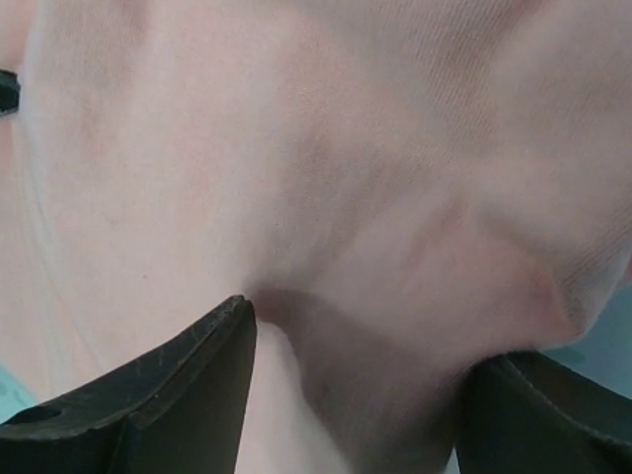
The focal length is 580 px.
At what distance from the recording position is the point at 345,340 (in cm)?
13.3

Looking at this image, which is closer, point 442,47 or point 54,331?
point 442,47

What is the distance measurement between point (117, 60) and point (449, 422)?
0.130 metres

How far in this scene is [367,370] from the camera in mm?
130

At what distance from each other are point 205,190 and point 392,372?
6.7cm

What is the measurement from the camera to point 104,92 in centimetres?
17.1

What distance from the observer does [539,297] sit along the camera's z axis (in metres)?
0.104

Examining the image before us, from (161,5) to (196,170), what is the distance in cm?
4.4

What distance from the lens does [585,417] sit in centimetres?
7.1

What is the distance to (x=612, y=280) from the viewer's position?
10.0 cm

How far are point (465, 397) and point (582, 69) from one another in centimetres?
6.6

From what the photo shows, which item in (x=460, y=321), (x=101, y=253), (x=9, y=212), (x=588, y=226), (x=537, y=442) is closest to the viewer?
(x=537, y=442)

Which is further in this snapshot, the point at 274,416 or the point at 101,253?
the point at 101,253

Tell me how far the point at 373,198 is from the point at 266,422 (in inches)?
2.99

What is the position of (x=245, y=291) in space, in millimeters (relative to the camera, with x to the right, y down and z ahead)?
(-18, 14, 153)

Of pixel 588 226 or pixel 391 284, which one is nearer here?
pixel 588 226

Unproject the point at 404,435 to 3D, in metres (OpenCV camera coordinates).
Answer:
(0.020, 0.045, 0.128)

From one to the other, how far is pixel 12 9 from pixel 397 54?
5.64 inches

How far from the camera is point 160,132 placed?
0.524 feet

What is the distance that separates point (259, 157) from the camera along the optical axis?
136 millimetres

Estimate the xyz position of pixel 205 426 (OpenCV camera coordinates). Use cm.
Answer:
(-1.9, 3.3, 10.2)

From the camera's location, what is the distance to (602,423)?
6.7 centimetres

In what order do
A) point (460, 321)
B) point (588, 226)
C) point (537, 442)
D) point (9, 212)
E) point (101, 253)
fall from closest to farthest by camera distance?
point (537, 442) < point (588, 226) < point (460, 321) < point (101, 253) < point (9, 212)
